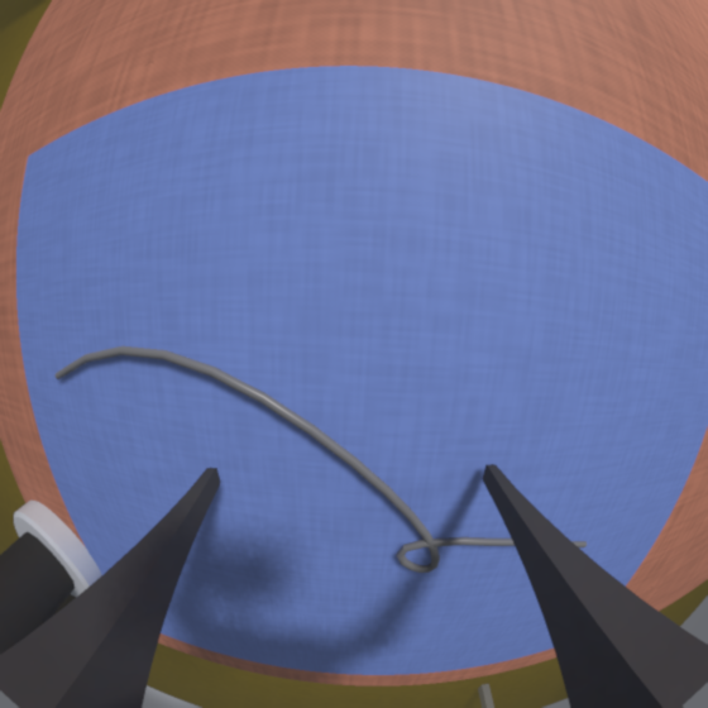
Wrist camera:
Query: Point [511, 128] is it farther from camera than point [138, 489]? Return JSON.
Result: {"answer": false}
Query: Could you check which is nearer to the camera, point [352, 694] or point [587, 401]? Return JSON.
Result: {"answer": "point [587, 401]"}
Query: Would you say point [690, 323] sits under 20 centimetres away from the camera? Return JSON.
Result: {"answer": true}
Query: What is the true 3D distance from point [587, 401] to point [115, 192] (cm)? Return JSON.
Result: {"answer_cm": 20.6}
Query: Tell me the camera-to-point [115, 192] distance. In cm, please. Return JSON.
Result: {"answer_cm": 9.2}
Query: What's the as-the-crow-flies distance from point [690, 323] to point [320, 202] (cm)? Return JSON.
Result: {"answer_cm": 17.6}
